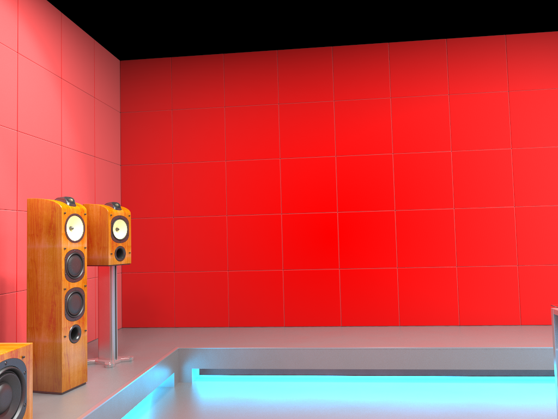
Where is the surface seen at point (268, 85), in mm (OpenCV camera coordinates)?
(-97, -1131, 4407)

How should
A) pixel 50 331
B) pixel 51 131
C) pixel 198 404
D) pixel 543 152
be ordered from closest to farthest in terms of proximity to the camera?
1. pixel 50 331
2. pixel 198 404
3. pixel 51 131
4. pixel 543 152

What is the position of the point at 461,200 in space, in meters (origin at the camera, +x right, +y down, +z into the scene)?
(1.58, -0.08, 4.17)

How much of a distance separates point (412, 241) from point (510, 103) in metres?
1.46

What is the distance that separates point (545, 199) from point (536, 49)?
130 centimetres

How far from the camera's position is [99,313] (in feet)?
10.5

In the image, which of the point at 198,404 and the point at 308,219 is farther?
the point at 308,219

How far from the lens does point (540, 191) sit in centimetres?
411

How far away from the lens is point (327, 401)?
10.0ft

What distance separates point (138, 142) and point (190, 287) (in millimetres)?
1428

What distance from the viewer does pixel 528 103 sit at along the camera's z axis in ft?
13.6

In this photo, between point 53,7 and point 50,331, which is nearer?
point 50,331

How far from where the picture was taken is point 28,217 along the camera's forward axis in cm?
264

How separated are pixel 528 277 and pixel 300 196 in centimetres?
205

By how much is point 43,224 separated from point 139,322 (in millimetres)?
2044

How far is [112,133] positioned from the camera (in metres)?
4.37

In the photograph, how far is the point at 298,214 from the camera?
14.2ft

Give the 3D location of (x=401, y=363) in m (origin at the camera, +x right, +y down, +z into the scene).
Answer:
(0.86, 1.07, 3.38)

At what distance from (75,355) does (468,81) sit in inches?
146

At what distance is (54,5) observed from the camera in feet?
11.5

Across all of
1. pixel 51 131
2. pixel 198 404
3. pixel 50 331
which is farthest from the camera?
pixel 51 131

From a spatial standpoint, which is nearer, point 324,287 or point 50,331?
point 50,331

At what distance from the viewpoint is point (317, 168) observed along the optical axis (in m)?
4.32
